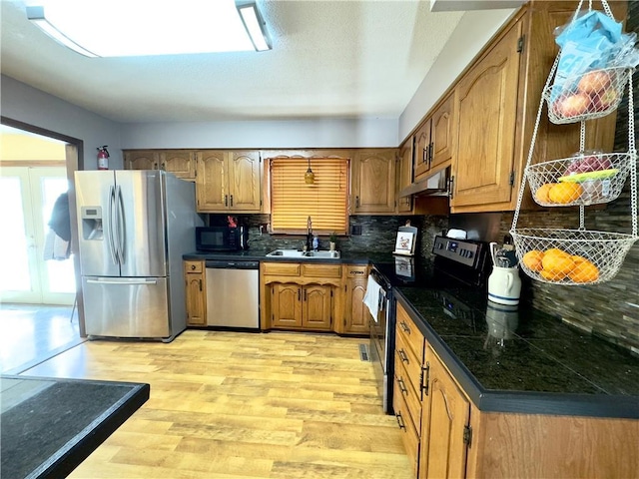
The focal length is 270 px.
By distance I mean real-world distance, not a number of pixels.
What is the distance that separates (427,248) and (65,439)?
2.84 m

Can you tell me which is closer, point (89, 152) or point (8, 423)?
point (8, 423)

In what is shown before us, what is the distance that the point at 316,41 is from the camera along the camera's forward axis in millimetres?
1723

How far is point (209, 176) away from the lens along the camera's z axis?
3221 millimetres

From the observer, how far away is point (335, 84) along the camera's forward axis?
2.29 meters

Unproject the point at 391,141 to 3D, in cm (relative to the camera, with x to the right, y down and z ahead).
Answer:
(85, -115, 310)

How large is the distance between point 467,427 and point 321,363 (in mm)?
1824

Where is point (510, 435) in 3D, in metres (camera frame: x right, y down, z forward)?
(0.50, 0.51, 0.69)

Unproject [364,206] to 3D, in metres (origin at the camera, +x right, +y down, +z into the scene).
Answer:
(0.54, -0.40, 3.14)

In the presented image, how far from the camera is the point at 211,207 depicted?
325 centimetres

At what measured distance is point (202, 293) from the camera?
3.06 meters

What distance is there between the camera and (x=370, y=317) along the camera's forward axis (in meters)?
2.53

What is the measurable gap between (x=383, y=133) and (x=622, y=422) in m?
2.98

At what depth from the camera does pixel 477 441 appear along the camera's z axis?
706mm

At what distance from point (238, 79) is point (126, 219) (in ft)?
5.74

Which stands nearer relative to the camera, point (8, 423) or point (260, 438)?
point (8, 423)

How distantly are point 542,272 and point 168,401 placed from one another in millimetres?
2370

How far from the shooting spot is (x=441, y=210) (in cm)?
232

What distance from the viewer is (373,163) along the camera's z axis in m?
3.12

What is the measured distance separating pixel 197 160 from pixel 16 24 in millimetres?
1702

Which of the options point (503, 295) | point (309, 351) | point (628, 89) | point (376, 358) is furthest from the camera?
point (309, 351)

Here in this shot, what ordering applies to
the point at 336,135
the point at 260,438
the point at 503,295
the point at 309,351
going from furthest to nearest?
the point at 336,135, the point at 309,351, the point at 260,438, the point at 503,295

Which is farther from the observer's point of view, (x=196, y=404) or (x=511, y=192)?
(x=196, y=404)
